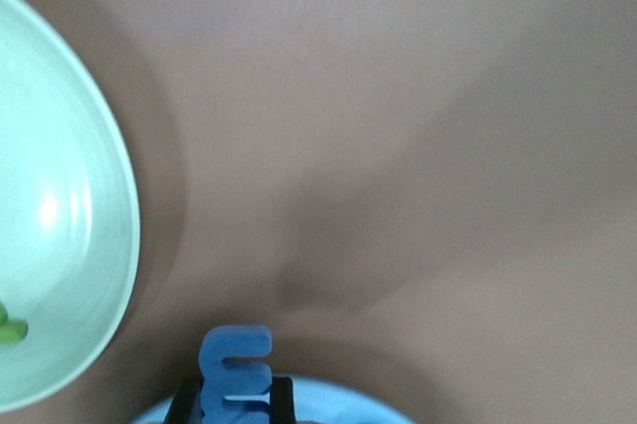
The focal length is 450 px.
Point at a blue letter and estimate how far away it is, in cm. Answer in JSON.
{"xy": [235, 375], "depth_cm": 14.8}
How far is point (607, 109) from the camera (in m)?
0.184
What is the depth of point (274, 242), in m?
0.208
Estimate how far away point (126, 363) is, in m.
0.230
